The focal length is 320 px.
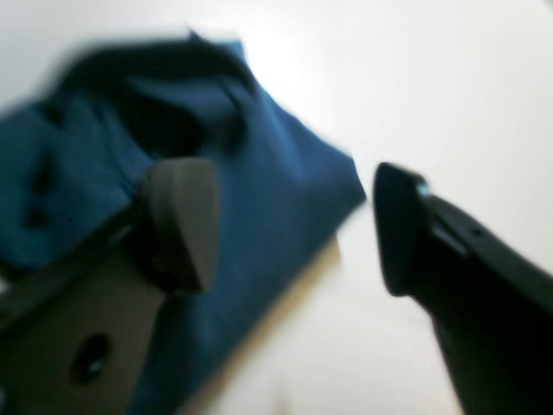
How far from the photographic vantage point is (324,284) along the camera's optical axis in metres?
0.23

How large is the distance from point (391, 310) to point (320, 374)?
0.07 m

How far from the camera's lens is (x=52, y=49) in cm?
21.7

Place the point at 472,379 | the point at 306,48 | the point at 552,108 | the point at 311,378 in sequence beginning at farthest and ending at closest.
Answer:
the point at 552,108 → the point at 306,48 → the point at 311,378 → the point at 472,379

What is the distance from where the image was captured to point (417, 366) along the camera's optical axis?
233 mm

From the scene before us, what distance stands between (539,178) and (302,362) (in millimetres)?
310

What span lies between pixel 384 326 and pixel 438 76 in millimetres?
247

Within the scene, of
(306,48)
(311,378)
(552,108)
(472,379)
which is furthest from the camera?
(552,108)

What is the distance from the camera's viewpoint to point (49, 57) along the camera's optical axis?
0.706 feet

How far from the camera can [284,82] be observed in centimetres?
26.0

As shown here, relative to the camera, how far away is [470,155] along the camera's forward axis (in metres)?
0.30

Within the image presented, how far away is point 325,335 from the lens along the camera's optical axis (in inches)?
8.76

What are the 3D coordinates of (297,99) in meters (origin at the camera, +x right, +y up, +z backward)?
(0.018, 0.089, -0.259)

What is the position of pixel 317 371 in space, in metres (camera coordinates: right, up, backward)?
(0.028, -0.113, -0.215)

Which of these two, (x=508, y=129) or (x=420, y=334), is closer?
(x=420, y=334)

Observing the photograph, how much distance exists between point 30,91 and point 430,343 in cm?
33.1

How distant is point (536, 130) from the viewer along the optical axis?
13.00 inches

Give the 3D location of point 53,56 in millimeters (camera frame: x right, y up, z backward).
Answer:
(-147, 100, -216)

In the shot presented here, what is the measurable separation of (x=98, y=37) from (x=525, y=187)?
15.71 inches

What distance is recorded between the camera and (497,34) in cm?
34.8

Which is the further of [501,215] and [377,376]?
[501,215]

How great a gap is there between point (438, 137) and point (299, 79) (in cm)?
14.2
